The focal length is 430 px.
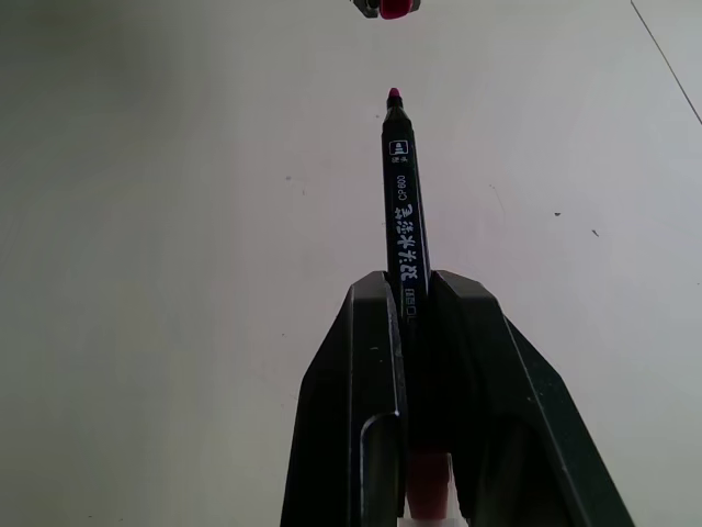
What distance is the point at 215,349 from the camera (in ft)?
0.537

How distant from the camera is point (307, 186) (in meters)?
0.201

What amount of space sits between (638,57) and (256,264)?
286 millimetres

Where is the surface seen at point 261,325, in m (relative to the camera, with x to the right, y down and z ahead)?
(-0.033, 0.025, 0.171)

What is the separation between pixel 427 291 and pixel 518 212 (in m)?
0.146

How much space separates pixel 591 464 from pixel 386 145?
0.245 feet

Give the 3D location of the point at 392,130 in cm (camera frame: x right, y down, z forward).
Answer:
(1.1, -3.2, 10.4)

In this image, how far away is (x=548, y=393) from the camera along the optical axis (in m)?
0.061

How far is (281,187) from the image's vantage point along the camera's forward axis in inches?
7.84

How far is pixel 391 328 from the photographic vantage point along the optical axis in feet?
0.227

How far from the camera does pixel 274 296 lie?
17.7 centimetres

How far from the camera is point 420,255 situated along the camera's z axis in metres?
0.090

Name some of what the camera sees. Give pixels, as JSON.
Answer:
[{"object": "cap", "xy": [395, 8]}]

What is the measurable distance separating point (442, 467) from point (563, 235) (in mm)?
172

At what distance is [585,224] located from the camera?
21.6 cm
